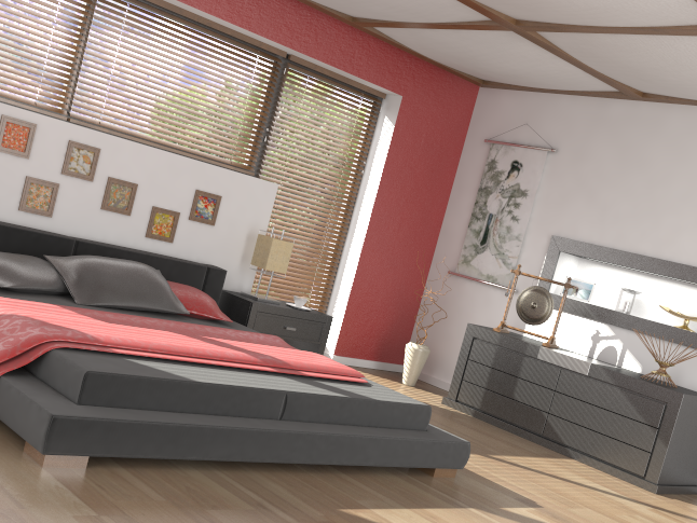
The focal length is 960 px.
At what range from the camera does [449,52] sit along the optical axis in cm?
644

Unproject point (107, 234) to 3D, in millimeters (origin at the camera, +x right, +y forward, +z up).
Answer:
(-1461, 5809, 162)

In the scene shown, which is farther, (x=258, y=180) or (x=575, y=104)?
(x=575, y=104)

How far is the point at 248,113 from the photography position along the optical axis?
6.65m

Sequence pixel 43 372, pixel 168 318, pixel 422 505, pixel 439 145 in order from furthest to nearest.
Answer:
pixel 439 145 > pixel 168 318 > pixel 422 505 > pixel 43 372

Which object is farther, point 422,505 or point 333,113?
point 333,113

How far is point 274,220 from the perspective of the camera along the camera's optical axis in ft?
22.9

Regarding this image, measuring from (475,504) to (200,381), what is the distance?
1374 millimetres

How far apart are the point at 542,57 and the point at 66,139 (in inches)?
114

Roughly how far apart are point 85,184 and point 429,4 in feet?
7.35

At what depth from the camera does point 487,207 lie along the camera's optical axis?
753 centimetres

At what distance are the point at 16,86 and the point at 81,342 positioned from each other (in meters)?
2.47

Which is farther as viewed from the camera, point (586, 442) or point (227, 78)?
point (227, 78)

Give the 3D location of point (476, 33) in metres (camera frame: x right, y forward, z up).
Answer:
(0.77, 5.89, 1.38)

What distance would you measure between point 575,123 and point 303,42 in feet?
6.84

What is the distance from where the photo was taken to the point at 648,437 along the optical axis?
18.4 ft

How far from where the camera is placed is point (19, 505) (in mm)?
2745

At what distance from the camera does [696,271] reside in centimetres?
618

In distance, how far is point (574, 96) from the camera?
7142mm

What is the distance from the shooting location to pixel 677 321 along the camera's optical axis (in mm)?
6498

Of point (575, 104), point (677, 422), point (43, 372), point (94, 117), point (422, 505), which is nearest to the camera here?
point (43, 372)

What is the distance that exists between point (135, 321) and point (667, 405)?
3.12 m

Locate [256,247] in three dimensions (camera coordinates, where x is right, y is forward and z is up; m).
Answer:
(-0.61, 6.38, 0.09)
